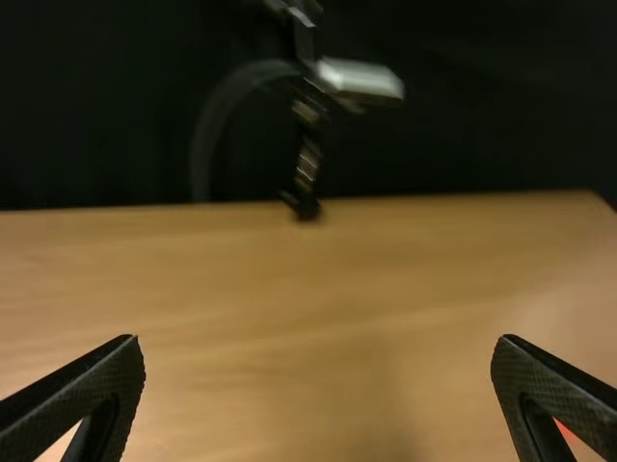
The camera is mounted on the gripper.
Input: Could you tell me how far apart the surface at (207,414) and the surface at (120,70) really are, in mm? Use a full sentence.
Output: The surface at (207,414) and the surface at (120,70) are 426mm apart.
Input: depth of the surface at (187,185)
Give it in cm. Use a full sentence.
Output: From the lens, the surface at (187,185) is about 61.9cm away.
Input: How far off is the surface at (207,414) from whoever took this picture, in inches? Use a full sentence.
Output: The surface at (207,414) has a depth from the camera of 15.6in.
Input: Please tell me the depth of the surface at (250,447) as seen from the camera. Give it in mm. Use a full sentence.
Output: The distance between the lens and the surface at (250,447) is 385mm.
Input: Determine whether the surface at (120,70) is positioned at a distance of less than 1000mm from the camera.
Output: Yep
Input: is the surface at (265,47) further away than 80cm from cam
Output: Nope
